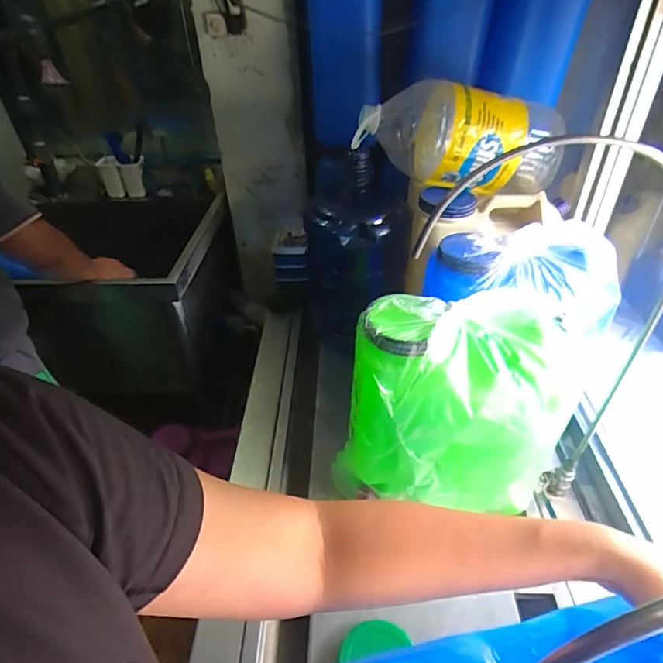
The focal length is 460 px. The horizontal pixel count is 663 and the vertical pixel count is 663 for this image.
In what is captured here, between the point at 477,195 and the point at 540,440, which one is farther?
the point at 477,195

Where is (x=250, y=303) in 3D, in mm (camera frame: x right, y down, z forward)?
(-273, -96, 1557)

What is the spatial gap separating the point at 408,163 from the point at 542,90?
0.434 meters

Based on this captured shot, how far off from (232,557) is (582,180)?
102.7cm

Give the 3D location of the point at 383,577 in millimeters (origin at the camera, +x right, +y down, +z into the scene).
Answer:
(39, 181, 340)

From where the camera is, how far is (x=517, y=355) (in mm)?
644

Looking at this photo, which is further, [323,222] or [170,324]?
[170,324]

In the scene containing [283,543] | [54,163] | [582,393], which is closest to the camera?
[283,543]

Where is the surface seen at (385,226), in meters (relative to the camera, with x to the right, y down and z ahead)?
(0.119, -0.232, 1.020)

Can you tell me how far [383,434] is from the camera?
694 mm

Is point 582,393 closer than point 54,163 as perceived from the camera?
Yes

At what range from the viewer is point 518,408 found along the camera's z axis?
623mm

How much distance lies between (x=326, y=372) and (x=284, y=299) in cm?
42.1

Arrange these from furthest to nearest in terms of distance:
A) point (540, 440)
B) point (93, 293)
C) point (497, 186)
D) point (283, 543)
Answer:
1. point (93, 293)
2. point (497, 186)
3. point (540, 440)
4. point (283, 543)

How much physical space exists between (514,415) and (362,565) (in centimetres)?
37.0

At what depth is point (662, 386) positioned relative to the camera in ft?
3.691

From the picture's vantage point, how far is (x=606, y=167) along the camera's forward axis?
909 mm

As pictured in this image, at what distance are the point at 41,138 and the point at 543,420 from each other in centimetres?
160.7

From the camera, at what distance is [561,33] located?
3.444 ft

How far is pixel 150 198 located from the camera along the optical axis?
1512mm

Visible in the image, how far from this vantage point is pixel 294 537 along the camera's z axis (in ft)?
1.088

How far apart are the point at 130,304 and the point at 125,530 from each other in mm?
974

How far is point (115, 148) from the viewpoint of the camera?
1.439 metres
